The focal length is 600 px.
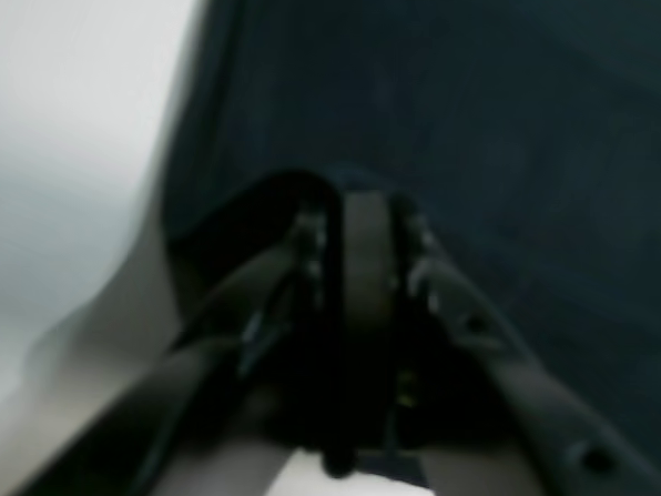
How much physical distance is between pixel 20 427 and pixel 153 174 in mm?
89

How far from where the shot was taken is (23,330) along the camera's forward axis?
0.189m

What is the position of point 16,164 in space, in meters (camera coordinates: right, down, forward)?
(-0.102, -0.027, 0.199)

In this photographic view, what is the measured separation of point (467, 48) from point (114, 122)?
0.160 meters

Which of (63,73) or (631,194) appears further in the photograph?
(631,194)

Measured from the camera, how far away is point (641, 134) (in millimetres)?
303

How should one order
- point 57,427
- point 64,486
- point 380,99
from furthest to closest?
point 380,99
point 57,427
point 64,486

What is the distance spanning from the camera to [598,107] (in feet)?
0.968

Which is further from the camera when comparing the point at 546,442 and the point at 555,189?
the point at 555,189

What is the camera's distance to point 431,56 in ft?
0.880

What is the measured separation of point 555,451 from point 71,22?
216 mm

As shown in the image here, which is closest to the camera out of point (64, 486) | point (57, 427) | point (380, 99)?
point (64, 486)

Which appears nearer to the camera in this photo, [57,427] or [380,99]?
[57,427]

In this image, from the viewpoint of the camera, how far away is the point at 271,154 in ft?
0.752

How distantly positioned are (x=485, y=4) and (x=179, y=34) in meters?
0.148

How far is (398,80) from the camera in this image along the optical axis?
260mm

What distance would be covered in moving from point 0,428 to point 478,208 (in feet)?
0.626

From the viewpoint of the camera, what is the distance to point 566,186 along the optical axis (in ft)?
0.910

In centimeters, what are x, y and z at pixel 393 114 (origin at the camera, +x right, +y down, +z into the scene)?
(2.7, -5.7, 25.6)

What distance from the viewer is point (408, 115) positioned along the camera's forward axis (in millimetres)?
258

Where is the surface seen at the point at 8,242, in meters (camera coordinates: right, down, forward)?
(-0.101, -0.002, 0.193)

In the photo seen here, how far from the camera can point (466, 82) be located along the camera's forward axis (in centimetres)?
27.1

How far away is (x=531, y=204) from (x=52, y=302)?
0.196 meters
